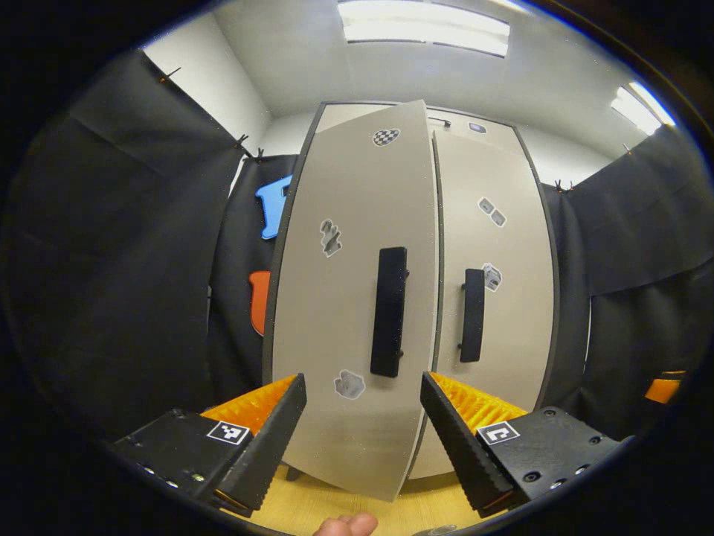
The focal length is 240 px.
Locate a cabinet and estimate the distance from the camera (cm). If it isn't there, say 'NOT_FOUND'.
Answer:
(412, 298), 29.9 cm
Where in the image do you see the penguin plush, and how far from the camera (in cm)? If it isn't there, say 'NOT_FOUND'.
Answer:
NOT_FOUND
